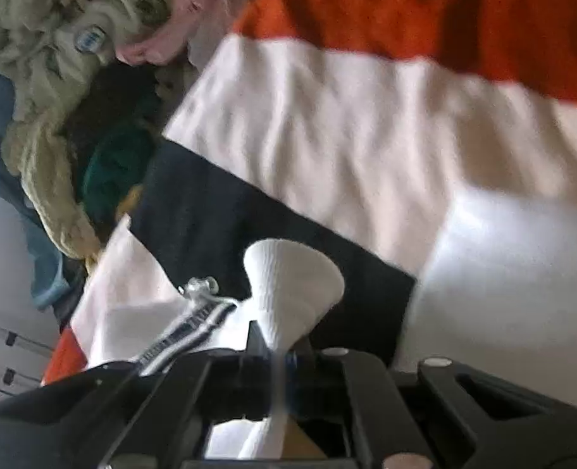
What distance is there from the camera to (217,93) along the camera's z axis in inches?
15.77

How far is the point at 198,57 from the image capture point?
97.6 cm

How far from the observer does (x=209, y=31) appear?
0.956 metres

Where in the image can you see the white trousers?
(291, 278)

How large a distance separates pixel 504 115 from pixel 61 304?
1279 millimetres

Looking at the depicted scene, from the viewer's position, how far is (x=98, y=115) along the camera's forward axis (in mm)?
1029

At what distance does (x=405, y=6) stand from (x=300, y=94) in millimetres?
98

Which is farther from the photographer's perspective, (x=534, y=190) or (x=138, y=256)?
(x=138, y=256)

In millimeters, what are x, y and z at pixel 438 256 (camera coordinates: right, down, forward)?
(65, 10, 196)

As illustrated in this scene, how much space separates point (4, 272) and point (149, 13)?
98.1 centimetres

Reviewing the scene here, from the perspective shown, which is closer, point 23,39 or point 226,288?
point 226,288

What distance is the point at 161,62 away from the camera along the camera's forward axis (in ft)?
3.273

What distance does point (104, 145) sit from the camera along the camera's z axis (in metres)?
1.007

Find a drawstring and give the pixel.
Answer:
(199, 295)

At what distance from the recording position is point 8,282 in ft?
4.505

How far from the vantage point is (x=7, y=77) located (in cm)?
118.6

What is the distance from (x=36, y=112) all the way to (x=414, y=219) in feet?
3.953

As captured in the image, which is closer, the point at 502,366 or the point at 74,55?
the point at 502,366

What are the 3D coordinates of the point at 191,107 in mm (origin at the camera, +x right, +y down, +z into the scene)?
(-92, -121, 429)
